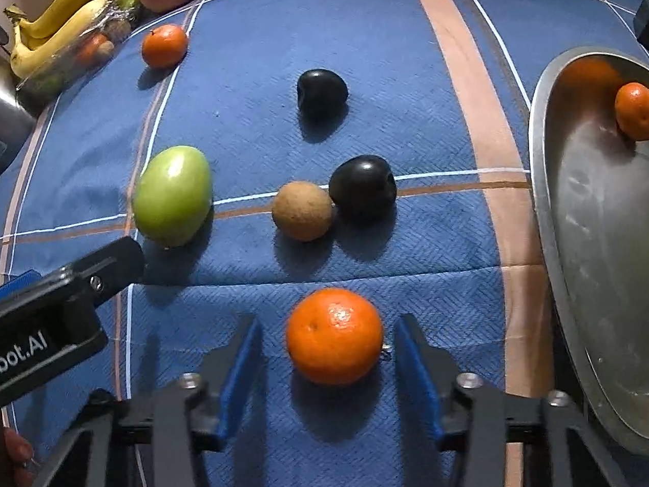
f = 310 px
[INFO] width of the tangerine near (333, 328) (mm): 35
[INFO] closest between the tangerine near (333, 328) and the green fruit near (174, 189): tangerine
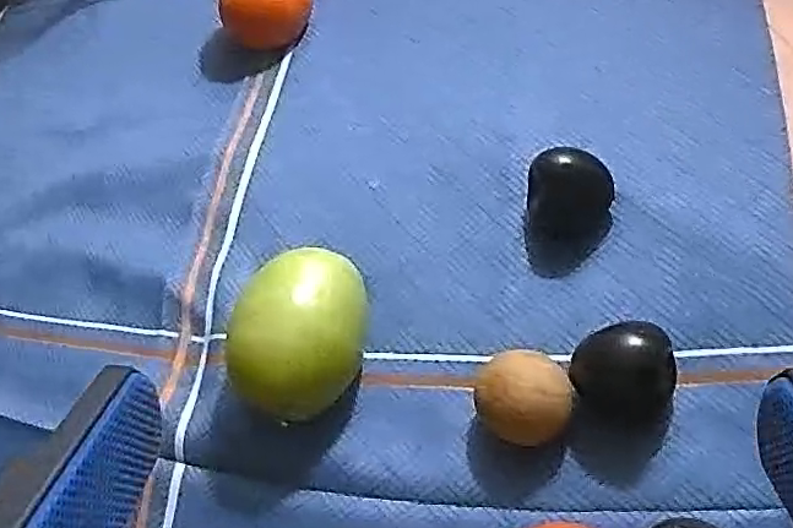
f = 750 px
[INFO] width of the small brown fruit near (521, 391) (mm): 26
